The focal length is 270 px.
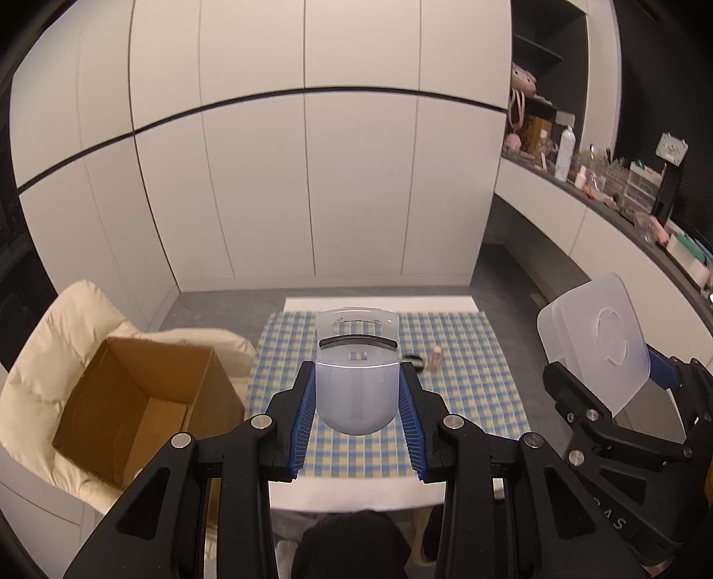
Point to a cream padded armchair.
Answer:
(67, 330)

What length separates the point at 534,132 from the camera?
45.60 inches

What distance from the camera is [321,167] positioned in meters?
1.098

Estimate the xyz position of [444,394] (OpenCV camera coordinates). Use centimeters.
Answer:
(18.8, 19.6, 53.4)

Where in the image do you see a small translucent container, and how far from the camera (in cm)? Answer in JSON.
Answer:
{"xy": [357, 392], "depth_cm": 10.4}

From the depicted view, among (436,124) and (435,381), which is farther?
(436,124)

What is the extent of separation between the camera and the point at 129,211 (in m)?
0.944

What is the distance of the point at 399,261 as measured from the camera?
1451mm

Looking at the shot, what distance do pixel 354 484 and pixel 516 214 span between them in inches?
84.17

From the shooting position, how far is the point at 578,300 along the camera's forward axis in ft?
0.380

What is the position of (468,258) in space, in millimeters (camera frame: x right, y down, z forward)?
(639, -247, 1443)

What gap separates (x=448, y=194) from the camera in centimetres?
119.6

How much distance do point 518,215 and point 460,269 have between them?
85.5cm

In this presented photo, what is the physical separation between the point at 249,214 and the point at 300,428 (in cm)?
133.1

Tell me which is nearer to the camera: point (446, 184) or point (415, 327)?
point (415, 327)

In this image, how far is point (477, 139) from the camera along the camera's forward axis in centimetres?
100.2

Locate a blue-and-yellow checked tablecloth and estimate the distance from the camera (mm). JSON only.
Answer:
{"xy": [468, 383], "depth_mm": 551}

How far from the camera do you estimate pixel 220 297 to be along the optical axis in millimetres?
1477

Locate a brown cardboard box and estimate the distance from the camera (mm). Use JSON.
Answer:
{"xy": [138, 401], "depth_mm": 476}

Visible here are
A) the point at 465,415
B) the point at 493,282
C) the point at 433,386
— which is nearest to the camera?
the point at 465,415

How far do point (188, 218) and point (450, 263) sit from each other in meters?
1.451
